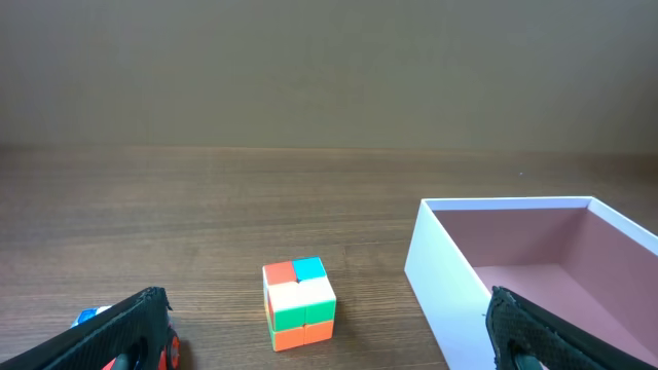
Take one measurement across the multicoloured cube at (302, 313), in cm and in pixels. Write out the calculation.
Actual span ≈ 6.8 cm
Edges: (293, 261), (308, 344)
Span in pixels = √((308 − 293)² + (344 − 261)²) = 84 px
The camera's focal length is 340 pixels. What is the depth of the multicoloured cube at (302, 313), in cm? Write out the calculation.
Distance from the camera = focal length × actual span / span in pixels = 340 × 6.8 / 84 = 27.5 cm
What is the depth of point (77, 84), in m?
0.532
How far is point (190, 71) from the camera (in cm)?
54.1
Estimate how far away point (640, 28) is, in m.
0.583
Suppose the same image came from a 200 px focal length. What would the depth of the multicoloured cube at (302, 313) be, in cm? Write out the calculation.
Distance from the camera = focal length × actual span / span in pixels = 200 × 6.8 / 84 = 16.2 cm
